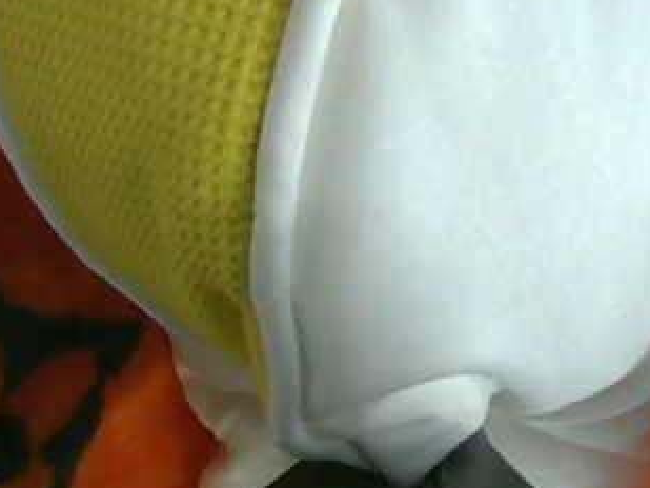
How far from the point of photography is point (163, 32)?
87mm

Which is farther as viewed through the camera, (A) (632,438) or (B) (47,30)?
(A) (632,438)

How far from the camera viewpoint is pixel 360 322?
3.57 inches

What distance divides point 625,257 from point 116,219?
0.211ft

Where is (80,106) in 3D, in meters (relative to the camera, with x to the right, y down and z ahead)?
(-0.026, -0.015, 0.096)

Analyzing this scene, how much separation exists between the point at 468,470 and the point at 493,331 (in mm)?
17

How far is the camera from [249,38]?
8.5 cm

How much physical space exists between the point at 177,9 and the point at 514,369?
0.06m

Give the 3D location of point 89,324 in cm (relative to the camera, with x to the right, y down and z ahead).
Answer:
(-3.7, 1.3, 13.7)

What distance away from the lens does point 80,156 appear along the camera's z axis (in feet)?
0.32

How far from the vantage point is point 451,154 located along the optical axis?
3.60 inches

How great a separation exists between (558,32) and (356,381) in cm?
4.6

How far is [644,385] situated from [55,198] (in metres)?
0.09

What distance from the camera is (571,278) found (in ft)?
0.33

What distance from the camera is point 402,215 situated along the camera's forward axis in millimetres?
90

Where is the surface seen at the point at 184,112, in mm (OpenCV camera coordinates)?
(-14, -13, 88)

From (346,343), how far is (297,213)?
0.61 inches

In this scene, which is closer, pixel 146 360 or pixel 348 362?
pixel 348 362

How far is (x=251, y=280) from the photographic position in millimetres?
91

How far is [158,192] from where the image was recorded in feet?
0.31

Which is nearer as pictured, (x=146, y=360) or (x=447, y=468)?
(x=447, y=468)
